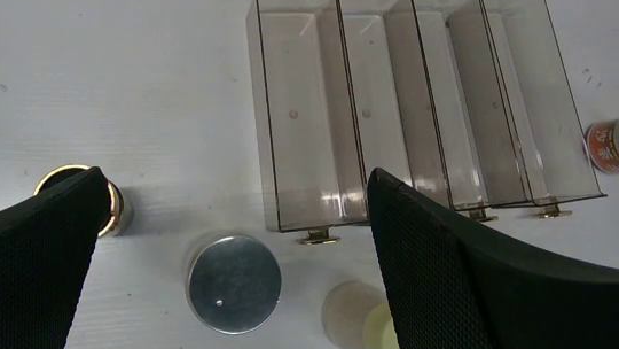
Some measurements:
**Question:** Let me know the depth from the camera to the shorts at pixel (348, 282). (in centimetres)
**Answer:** I don't see the shorts anywhere in the frame.

